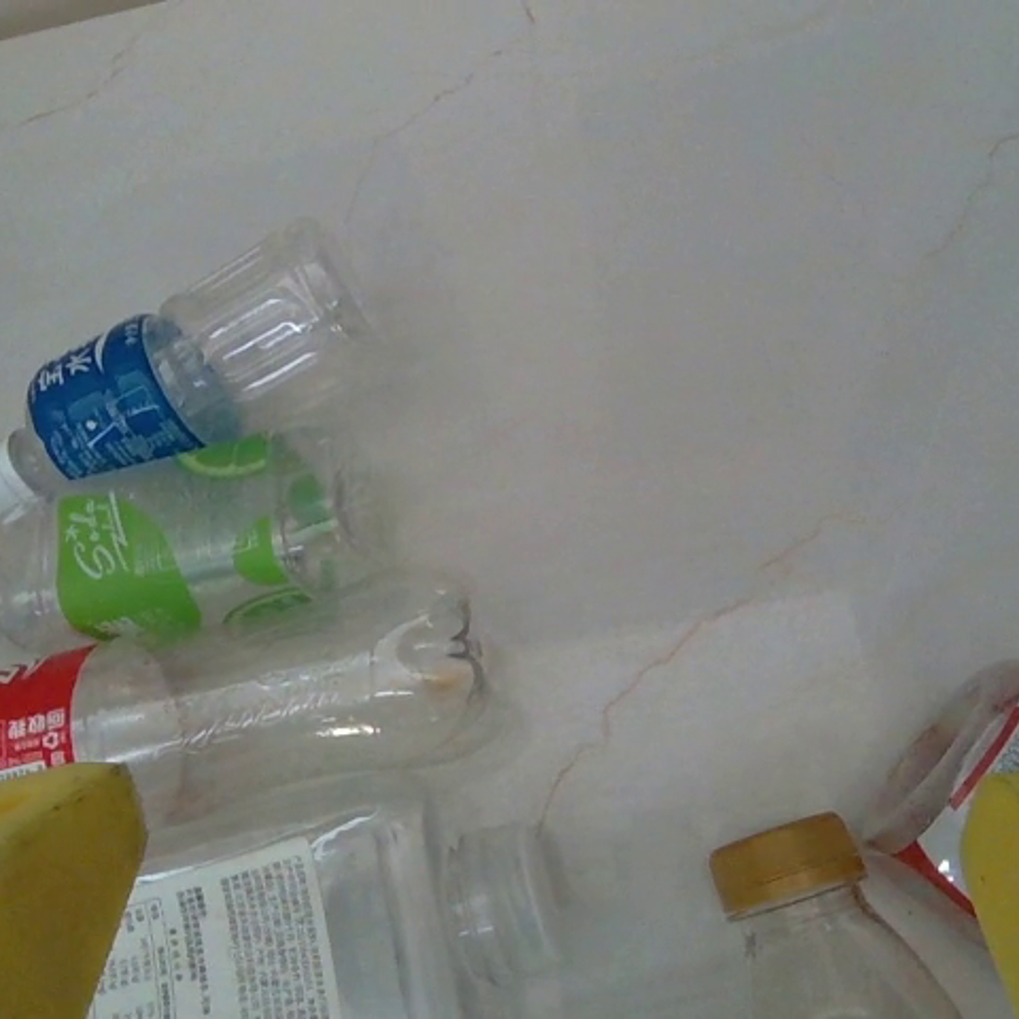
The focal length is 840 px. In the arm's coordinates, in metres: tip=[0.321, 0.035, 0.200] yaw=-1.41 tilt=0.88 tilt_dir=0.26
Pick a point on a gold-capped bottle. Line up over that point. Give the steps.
Gold-capped bottle: at (799, 903)
Spot straight below the gripper: (614, 845)
Offset right in the image ≈ 0.049 m
Offset up in the image ≈ -0.015 m
Image right, in the arm's axes = (cos(yaw), sin(yaw)) = (cos(-1.41), sin(-1.41)) = (0.160, -0.987)
Image up, in the arm's axes = (-sin(yaw), cos(yaw)) = (0.987, 0.160)
Move = offset right × image right + offset up × image up = 0.049 × (0.160, -0.987) + (-0.015) × (0.987, 0.160) = (-0.007, -0.051) m
Target = tip + move = (0.321, 0.035) + (-0.007, -0.051) = (0.314, -0.016) m
Distance to move = √((-0.007)² + (-0.051)²) = 0.051 m
Already lined up (within 0.02 m)? 0.051 ≥ 0.02, so no
